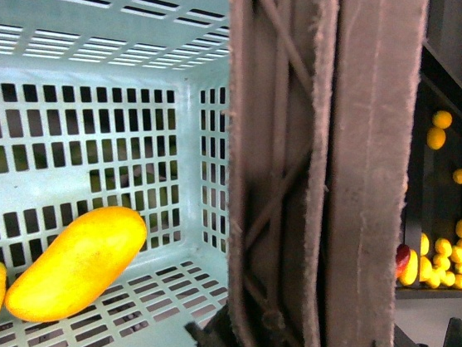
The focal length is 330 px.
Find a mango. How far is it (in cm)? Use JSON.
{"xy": [76, 263], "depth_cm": 25.7}
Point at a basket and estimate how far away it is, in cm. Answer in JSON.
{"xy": [93, 158], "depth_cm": 29.9}
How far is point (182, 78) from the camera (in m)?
0.33
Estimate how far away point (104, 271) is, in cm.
27.2
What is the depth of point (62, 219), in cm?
28.6
